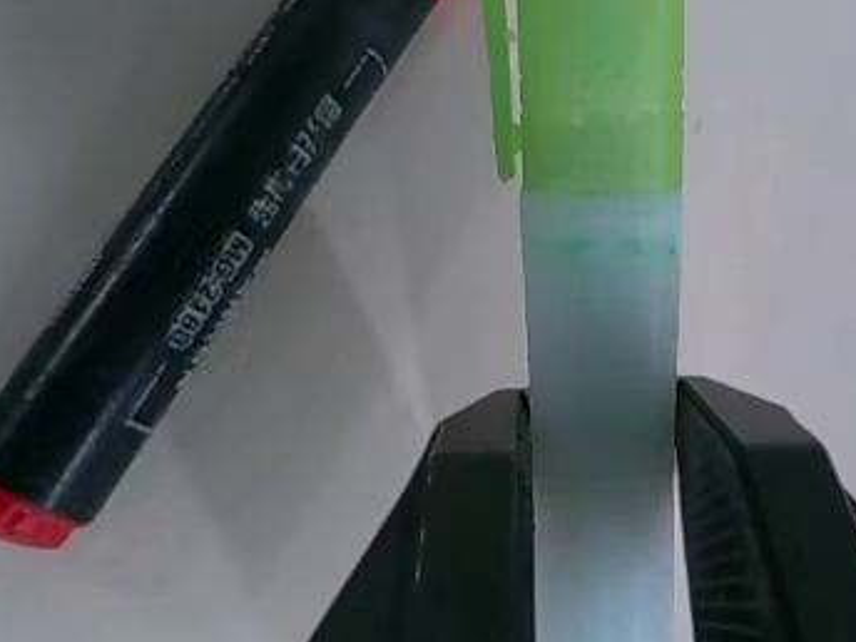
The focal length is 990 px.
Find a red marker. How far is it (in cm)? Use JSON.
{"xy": [215, 307], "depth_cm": 13.1}
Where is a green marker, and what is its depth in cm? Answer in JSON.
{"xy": [595, 110], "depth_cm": 8.8}
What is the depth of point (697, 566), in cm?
8.7
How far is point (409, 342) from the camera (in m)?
0.147
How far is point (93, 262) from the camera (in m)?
0.130
